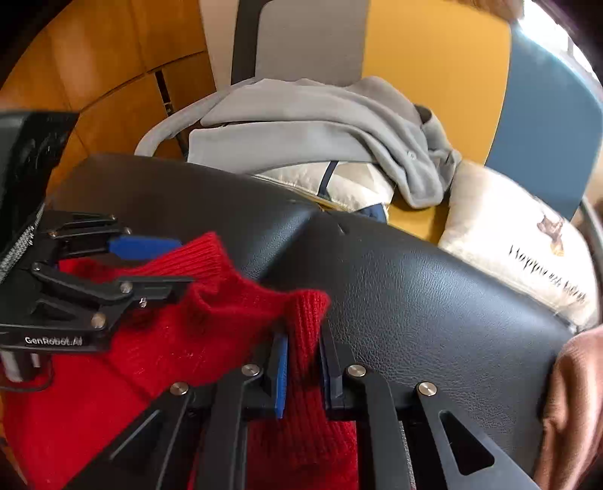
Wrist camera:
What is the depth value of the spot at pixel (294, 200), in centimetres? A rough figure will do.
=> 21 centimetres.
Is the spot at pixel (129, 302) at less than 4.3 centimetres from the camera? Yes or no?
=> no
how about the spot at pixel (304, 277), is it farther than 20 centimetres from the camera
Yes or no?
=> no
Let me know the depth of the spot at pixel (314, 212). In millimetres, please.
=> I'd say 207 millimetres.
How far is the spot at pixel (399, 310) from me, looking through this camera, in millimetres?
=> Somewhere near 145 millimetres.
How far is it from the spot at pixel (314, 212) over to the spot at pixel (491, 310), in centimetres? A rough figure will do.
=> They're about 18 centimetres apart.
